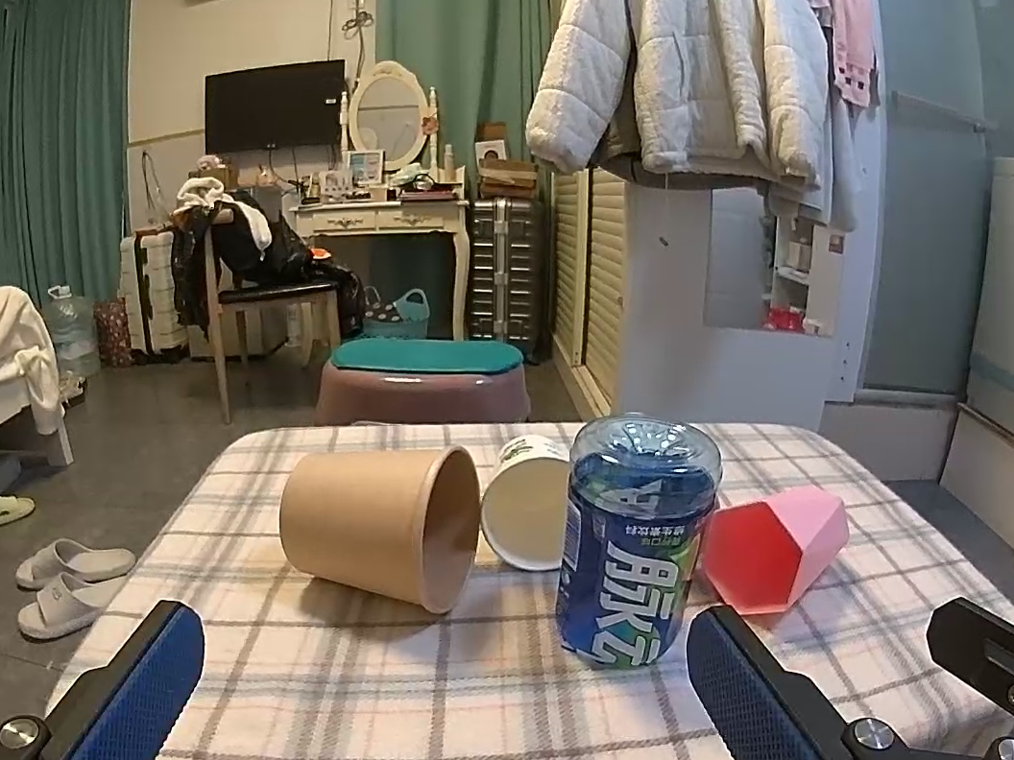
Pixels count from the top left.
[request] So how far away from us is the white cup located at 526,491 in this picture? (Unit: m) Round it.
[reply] about 0.34 meters
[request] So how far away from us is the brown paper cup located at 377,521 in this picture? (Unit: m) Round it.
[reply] about 0.28 meters
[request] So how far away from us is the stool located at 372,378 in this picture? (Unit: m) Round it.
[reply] about 0.88 meters
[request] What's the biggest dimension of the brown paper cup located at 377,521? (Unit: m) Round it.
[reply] about 0.11 meters
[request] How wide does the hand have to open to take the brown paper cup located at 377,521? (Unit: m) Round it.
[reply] about 0.07 meters
